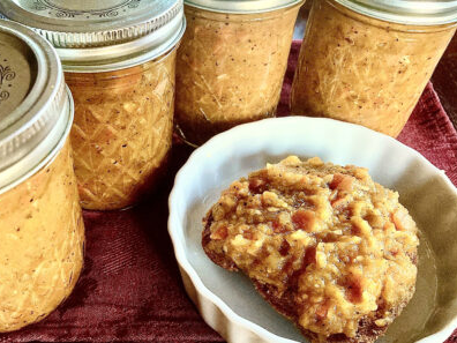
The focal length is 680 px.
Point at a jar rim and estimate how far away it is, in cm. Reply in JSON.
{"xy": [118, 56], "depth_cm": 36.0}
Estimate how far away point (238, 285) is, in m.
0.407
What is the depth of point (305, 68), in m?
0.504
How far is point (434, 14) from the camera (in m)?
0.426
